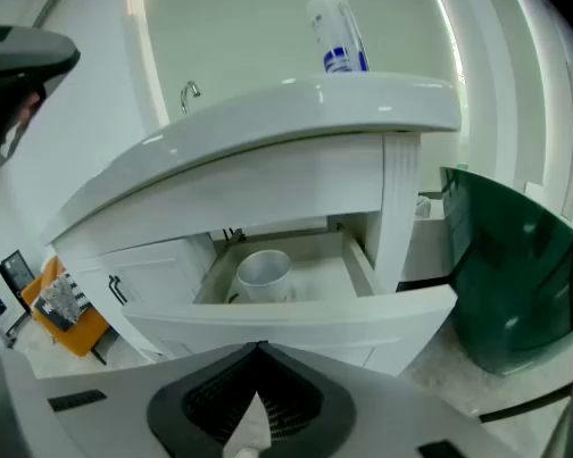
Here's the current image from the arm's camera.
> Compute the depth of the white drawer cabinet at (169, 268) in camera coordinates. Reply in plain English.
The camera is separated from the white drawer cabinet at (169, 268) by 10.8 in.
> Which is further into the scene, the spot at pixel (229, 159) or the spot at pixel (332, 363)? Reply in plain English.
In this photo, of the spot at pixel (229, 159) and the spot at pixel (332, 363), the more distant one is the spot at pixel (229, 159).
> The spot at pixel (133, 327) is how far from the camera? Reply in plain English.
The estimated depth of the spot at pixel (133, 327) from the camera is 15.9 in.
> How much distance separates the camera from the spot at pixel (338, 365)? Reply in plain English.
From where the picture was taken, the spot at pixel (338, 365) is about 2.6 in away.
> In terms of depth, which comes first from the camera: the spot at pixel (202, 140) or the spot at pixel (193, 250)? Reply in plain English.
Of the spot at pixel (202, 140) and the spot at pixel (193, 250), the one in front from the camera's view is the spot at pixel (202, 140).
